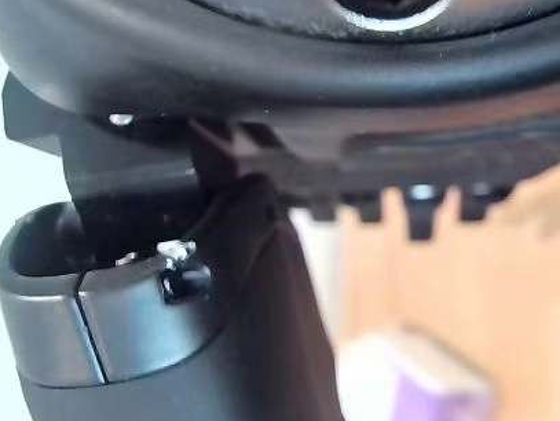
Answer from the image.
(1) What is the distance between the camera and point <200, 384>?
Solution: roughly 0.055 m
(2) distance from camera to point <101, 142>?
Solution: roughly 0.064 m
(3) What depth does the camera see point <208, 241> at?
Solution: roughly 0.057 m
(4) Does point <216, 332> lie beyond 0.1 m of the camera? Yes or no?
Solution: no
(5) Estimate how far from the lens point <208, 387> is.
Solution: roughly 0.055 m
(6) How far does point <299, 119> lie from the point of view of this shot?
Solution: roughly 0.056 m
(7) Tell me the distance from the viewpoint to point <270, 194>.
Solution: roughly 0.070 m
